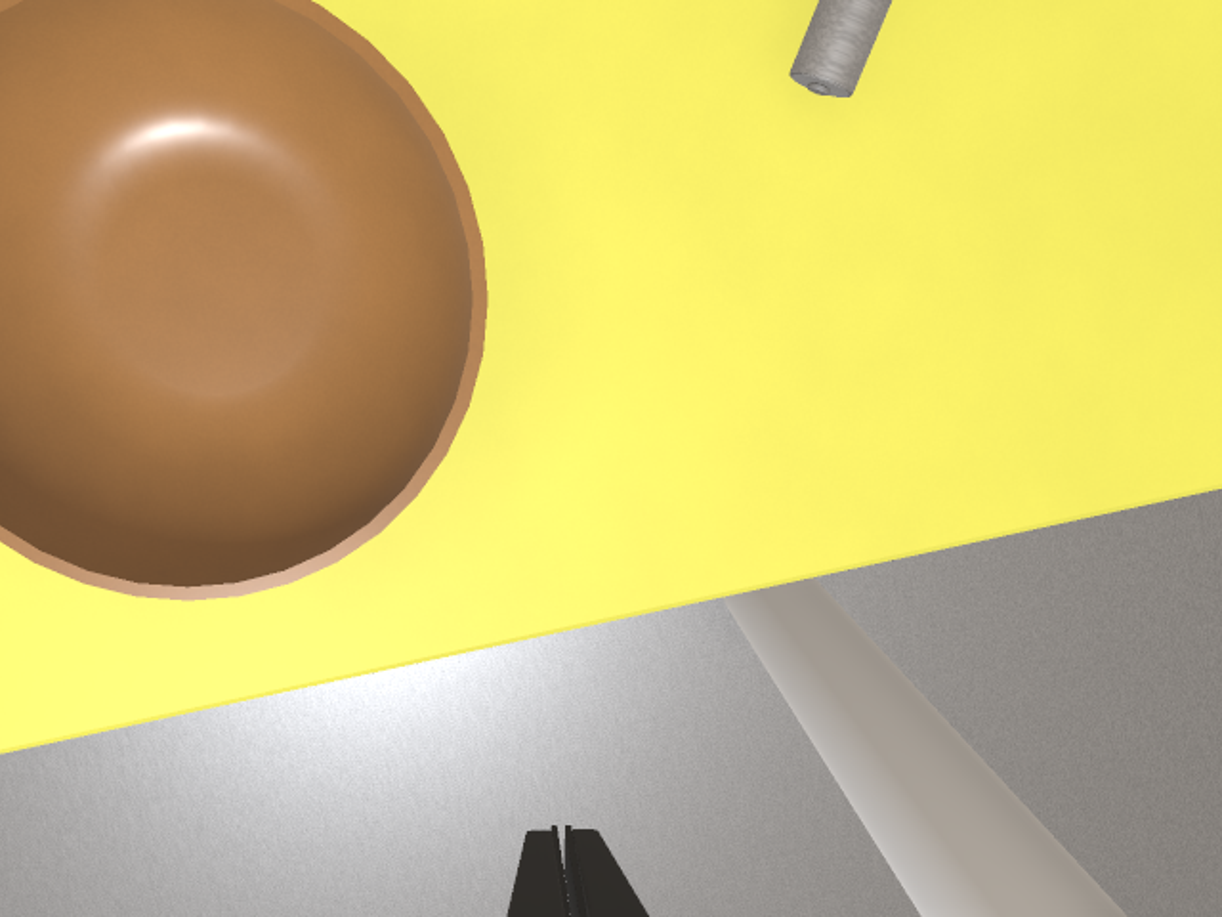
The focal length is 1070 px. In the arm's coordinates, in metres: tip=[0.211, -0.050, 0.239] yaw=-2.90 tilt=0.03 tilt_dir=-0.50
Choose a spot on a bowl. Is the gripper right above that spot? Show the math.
Bowl: pixel (167, 287)
Spot straight below the gripper: (518, 504)
Gap right in the image ≈ -0.079 m
Gap up in the image ≈ 0.051 m
Image right, in the arm's axes = (cos(yaw), sin(yaw)) = (cos(-2.90), sin(-2.90)) = (-0.971, -0.239)
Image up, in the arm's axes = (-sin(yaw), cos(yaw)) = (0.239, -0.971)
Move = gap right × image right + gap up × image up = -0.079 × (-0.971, -0.239) + 0.051 × (0.239, -0.971) = (0.089, -0.031) m
New position = tip + move = (0.211, -0.050) + (0.089, -0.031) = (0.300, -0.081) m
Length of the move = √(0.089² + (-0.031)²) = 0.094 m
Lined up (within 0.02 m)? 0.094 ≥ 0.02, so no
